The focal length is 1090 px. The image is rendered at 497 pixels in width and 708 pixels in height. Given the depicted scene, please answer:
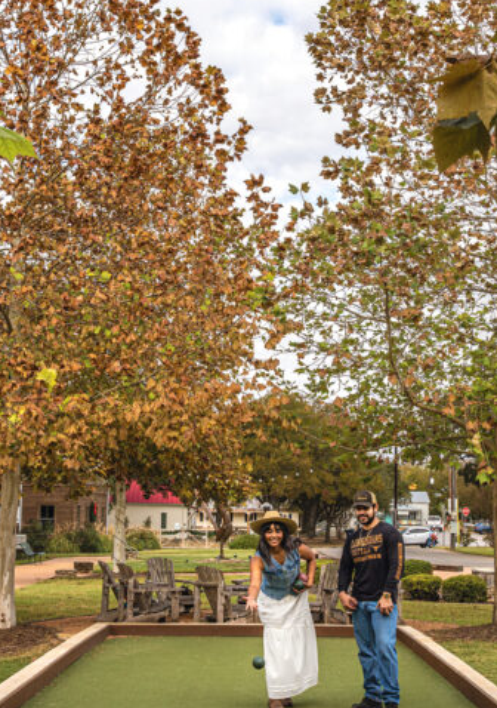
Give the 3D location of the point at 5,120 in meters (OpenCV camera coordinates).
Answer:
(-3.41, -3.27, 15.05)

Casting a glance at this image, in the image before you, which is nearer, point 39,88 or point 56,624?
point 39,88

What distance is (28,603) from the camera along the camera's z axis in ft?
82.4

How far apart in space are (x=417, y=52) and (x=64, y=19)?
553 cm

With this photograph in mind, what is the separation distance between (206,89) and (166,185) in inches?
61.6

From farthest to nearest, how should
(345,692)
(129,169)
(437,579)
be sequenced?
(437,579) → (129,169) → (345,692)

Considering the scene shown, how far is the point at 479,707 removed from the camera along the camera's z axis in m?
10.9

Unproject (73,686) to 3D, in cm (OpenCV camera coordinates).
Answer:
(-187, 351, 1214)

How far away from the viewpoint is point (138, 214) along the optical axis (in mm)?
15821

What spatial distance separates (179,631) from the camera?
668 inches

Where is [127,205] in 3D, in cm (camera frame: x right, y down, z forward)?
(-174, -216, 1565)

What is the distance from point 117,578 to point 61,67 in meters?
8.32

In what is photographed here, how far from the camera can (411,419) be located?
17672mm

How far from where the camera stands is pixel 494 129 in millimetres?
3432

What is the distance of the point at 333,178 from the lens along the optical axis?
678 inches

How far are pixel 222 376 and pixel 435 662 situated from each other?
536 centimetres

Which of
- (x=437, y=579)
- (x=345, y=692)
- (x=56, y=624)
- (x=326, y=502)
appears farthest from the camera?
(x=326, y=502)

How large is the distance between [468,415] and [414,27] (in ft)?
20.2

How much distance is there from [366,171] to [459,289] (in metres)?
2.38

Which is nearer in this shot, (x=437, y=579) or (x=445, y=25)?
(x=445, y=25)

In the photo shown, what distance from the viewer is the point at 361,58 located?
56.7 ft

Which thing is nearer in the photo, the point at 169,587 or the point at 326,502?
the point at 169,587

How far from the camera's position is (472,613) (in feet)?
77.2
